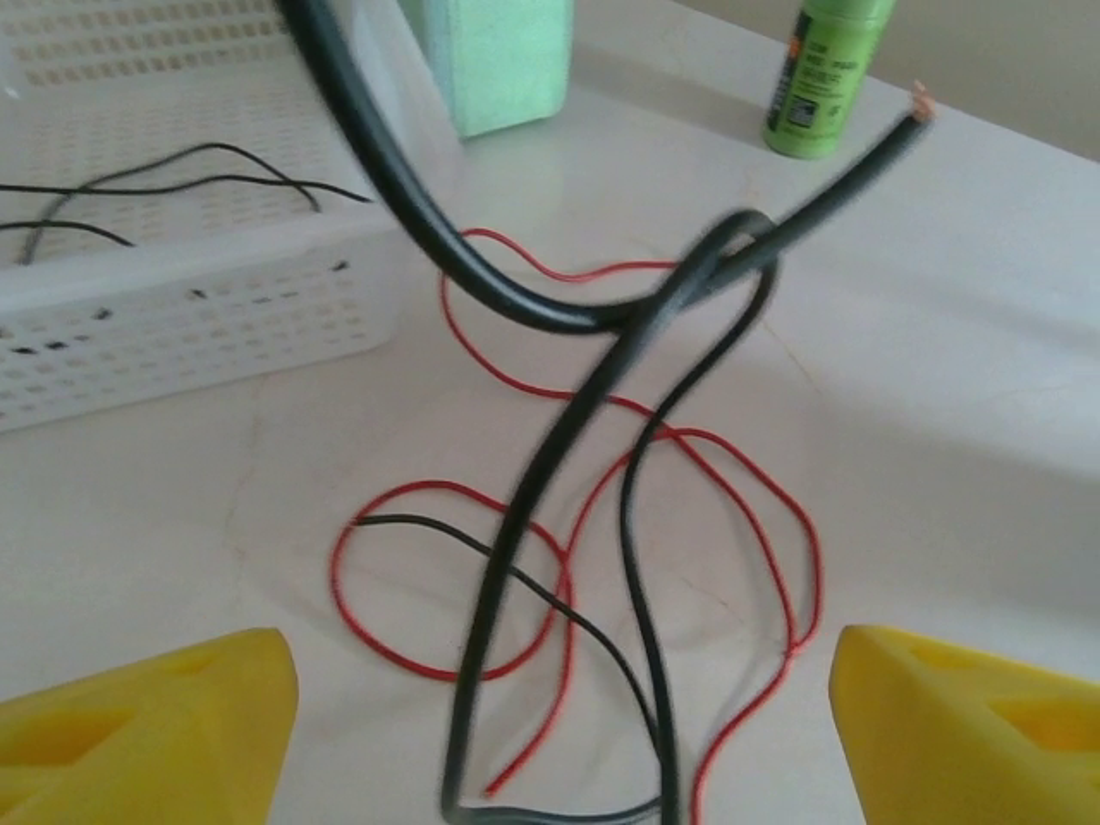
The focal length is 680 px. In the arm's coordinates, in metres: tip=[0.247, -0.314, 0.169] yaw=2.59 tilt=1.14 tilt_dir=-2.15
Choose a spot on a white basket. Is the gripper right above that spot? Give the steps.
White basket: at (74, 342)
Going straight down, the gripper lands: below the image
Gap right in the image ≈ -0.172 m
Gap up in the image ≈ 0.143 m
Image right, in the arm's axes = (cos(yaw), sin(yaw)) = (cos(2.59), sin(2.59)) = (-0.852, 0.524)
Image up, in the arm's axes = (-sin(yaw), cos(yaw)) = (-0.524, -0.852)
Move = gap right × image right + gap up × image up = -0.172 × (-0.852, 0.524) + 0.143 × (-0.524, -0.852) = (0.072, -0.212) m
Target = tip + move = (0.247, -0.314) + (0.072, -0.212) = (0.319, -0.526) m
Distance to move = √(0.072² + (-0.212)²) = 0.224 m
Lined up (within 0.02 m)? 0.224 ≥ 0.02, so no
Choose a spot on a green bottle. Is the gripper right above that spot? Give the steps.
Green bottle: at (834, 42)
Going straight down, the gripper lands: below the image
Gap right in the image ≈ 0.166 m
Gap up in the image ≈ 0.379 m
Image right, in the arm's axes = (cos(yaw), sin(yaw)) = (cos(2.59), sin(2.59)) = (-0.852, 0.524)
Image up, in the arm's axes = (-sin(yaw), cos(yaw)) = (-0.524, -0.852)
Move = gap right × image right + gap up × image up = 0.166 × (-0.852, 0.524) + 0.379 × (-0.524, -0.852) = (-0.340, -0.236) m
Target = tip + move = (0.247, -0.314) + (-0.340, -0.236) = (-0.093, -0.550) m
Distance to move = √((-0.340)² + (-0.236)²) = 0.414 m
Lined up (within 0.02 m)? 0.414 ≥ 0.02, so no
